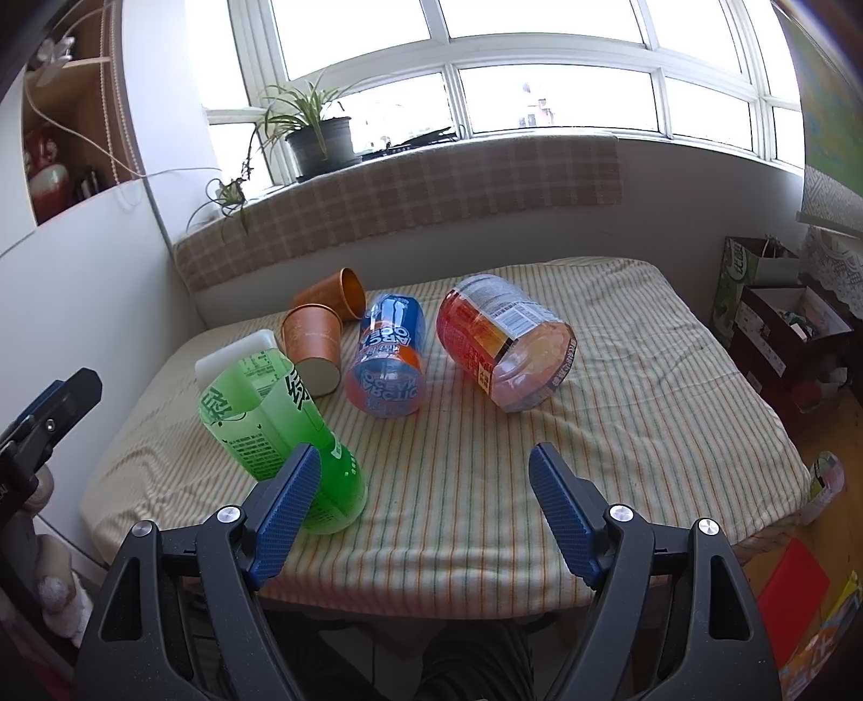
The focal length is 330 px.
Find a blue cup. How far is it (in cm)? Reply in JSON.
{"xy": [389, 356], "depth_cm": 24.7}
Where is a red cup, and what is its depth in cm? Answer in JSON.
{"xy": [502, 345], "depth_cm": 21.3}
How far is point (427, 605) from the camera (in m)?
0.156
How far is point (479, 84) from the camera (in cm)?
91.8
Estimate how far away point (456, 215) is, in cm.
52.0
